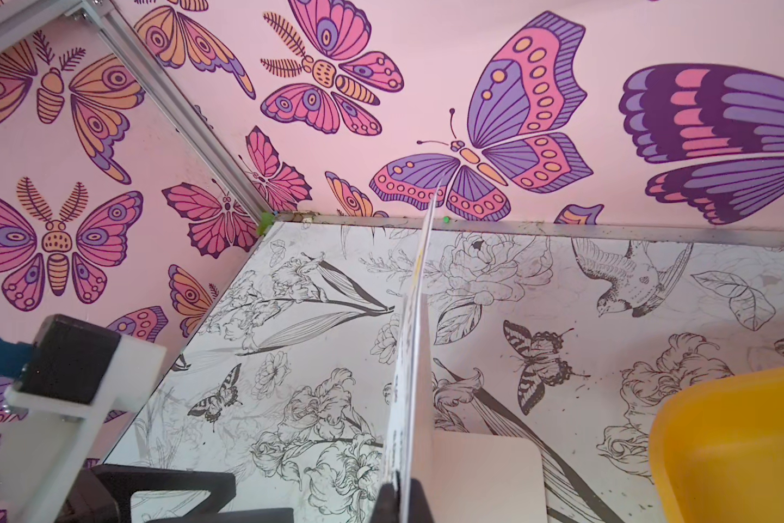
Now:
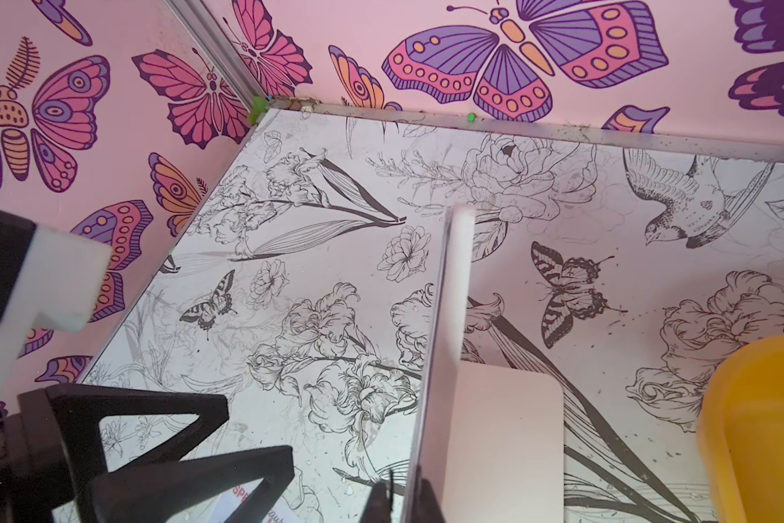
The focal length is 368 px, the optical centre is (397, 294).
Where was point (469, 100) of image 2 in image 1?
[443, 206]
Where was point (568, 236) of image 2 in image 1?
[534, 313]
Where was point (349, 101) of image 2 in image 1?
[343, 212]
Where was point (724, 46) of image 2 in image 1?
[631, 159]
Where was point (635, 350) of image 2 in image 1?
[601, 410]
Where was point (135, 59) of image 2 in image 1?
[164, 191]
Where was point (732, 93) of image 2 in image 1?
[648, 192]
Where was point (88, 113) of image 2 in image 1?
[121, 236]
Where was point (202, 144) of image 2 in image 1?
[215, 254]
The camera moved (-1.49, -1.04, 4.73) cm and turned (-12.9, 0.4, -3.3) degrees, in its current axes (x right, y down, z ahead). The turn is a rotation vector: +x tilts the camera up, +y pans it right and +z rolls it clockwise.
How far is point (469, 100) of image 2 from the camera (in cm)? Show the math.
Match in image 1: (443, 206)
Lens distortion: small, but non-square pixels can throw off triangulation
Estimated depth ≈ 45.6 cm
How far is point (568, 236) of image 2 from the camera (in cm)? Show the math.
Match in image 1: (534, 313)
Lens distortion: small
Without the rotation = (534, 313) rotated by (12.9, -0.4, 3.3) degrees = (534, 238)
Shift in x = 534 − 568 = -34 px
Pixels from centre = 534 − 397 = 137 px
Depth = (focal length × move right − pixels from centre × move ahead) ÷ shift = (368 × (-1.49) − 137 × 4.73) ÷ (-34) = (-548.32 − 648.01) ÷ (-34) = -1196.33 ÷ (-34) = 35.2 cm
